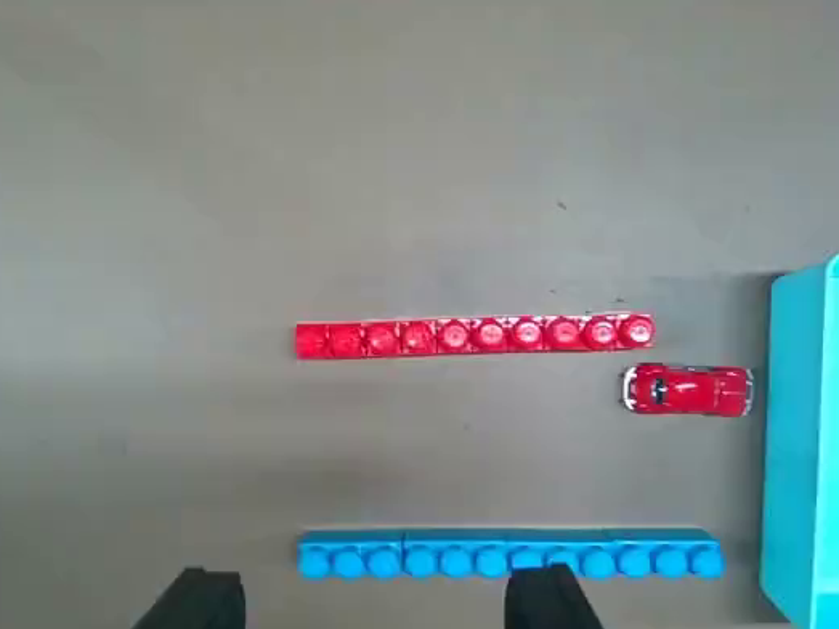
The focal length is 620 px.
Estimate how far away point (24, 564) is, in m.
0.613
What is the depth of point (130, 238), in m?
0.580
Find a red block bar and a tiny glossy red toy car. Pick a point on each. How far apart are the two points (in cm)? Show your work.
Red block bar: pixel (607, 331), depth ≈ 52.6 cm
Tiny glossy red toy car: pixel (656, 387), depth ≈ 55.6 cm
Gap across the image ≈ 7.2 cm
Depth gap = 55.6 − 52.6 = 3.0 cm
Distance = √(gap across the image² + depth gap²) = √(7.2² + 3.0²) = 7.8 cm
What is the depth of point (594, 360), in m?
0.572
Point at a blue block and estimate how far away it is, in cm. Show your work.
Location: (599, 554)
Edges: (299, 553), (721, 553)
Apparent size = 721 − 299 = 422 px
Real size ≈ 37.5 cm
Depth = focal length × real size ÷ apparent size = 620 × 37.5 ÷ 422 = 55.1 cm
